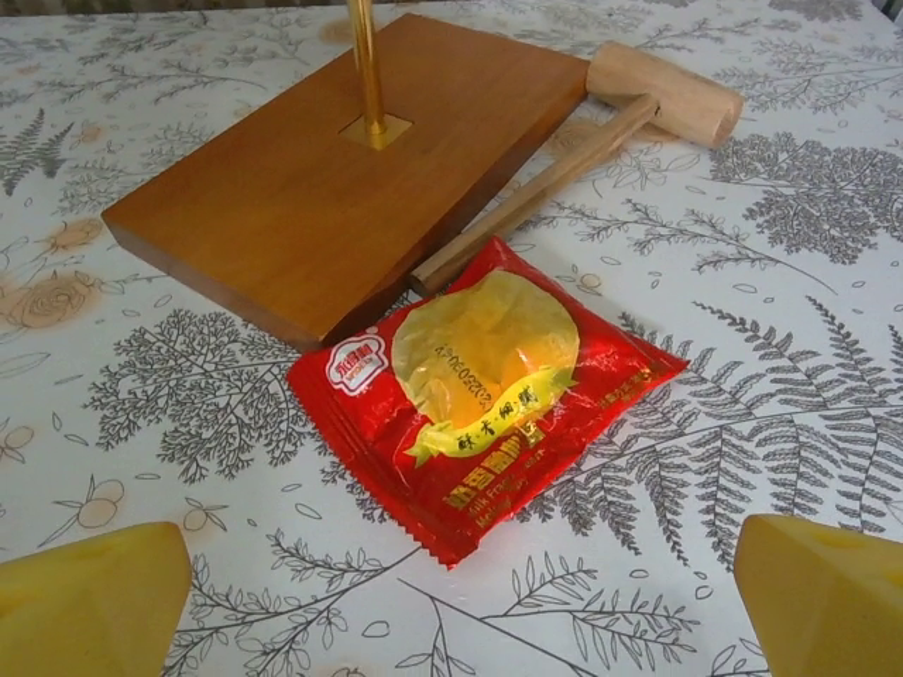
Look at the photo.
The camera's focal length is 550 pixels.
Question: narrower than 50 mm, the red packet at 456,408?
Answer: No.

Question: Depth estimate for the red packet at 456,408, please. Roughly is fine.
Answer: 164 mm.

